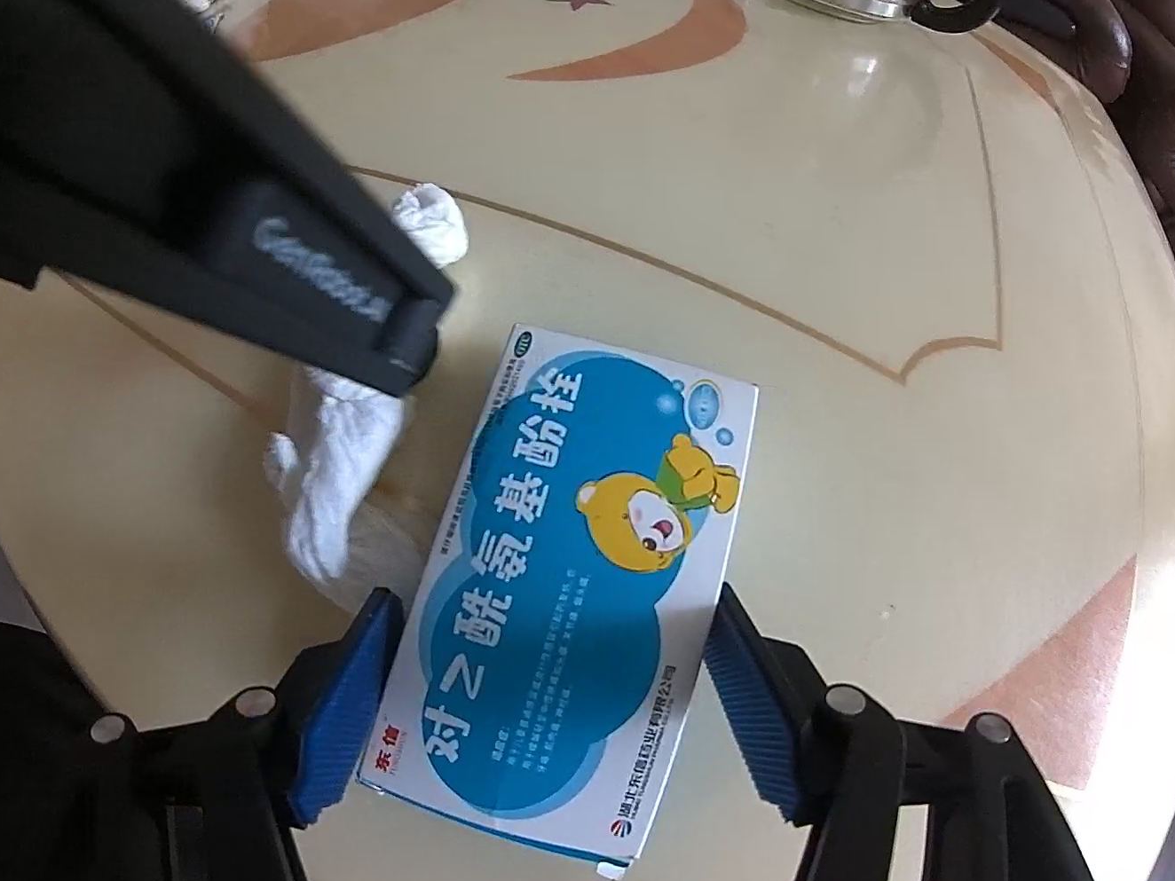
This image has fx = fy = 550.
* **the medicine box span across (cm):** 5.8
